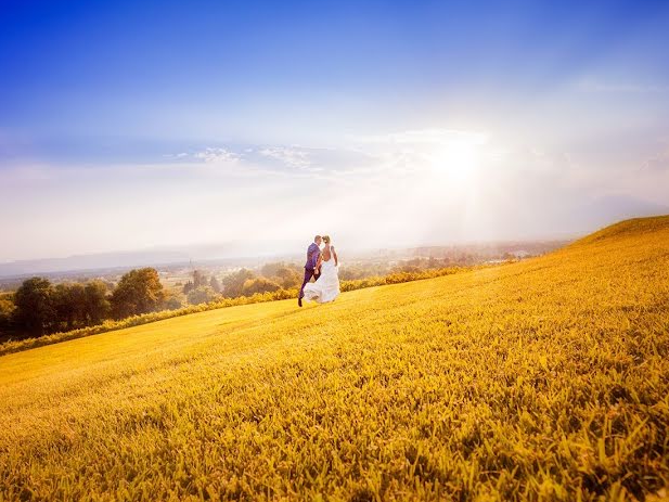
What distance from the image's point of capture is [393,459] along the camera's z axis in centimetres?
199

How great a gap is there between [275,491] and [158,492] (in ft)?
2.46

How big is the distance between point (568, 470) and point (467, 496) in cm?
50

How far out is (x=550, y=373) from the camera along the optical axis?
9.11 feet

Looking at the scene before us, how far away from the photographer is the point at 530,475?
1.69 metres

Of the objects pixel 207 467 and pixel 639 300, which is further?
pixel 639 300

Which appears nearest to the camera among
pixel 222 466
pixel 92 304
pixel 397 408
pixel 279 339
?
pixel 222 466

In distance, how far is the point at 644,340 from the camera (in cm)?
305

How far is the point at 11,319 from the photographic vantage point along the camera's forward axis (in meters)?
52.1

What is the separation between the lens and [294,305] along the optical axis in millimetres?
18804

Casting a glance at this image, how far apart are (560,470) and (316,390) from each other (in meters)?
1.98

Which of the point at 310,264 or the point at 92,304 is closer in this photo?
the point at 310,264

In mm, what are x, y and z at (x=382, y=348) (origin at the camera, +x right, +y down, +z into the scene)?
(570, 1261, 4305)

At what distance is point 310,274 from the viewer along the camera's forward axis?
1618 centimetres

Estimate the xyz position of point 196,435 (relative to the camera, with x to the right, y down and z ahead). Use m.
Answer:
(-1.12, 1.50, 2.61)

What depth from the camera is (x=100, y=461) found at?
7.83 feet

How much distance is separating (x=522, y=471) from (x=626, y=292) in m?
4.63

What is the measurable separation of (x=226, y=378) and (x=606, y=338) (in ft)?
13.1

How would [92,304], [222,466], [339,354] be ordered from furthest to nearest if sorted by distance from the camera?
1. [92,304]
2. [339,354]
3. [222,466]

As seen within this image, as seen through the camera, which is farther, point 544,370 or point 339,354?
point 339,354

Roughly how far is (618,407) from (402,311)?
497cm

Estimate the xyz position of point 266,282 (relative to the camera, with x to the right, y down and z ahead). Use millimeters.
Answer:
(-12942, 6214, 61631)

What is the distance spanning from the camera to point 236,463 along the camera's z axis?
7.05ft
